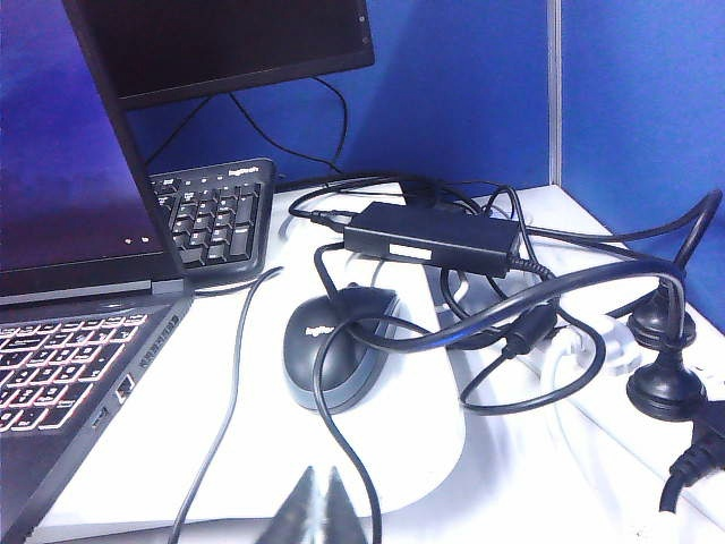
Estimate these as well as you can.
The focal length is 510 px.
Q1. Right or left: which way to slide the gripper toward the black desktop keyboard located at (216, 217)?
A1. left

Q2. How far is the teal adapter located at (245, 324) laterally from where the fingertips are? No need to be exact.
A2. No teal adapter in view, so I can't say.

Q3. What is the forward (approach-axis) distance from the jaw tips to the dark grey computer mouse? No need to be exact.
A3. 6 inches

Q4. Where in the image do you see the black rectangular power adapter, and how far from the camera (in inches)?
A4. (431, 238), 16 inches

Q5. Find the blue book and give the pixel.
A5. I can't tell, because I don't see any blue book.

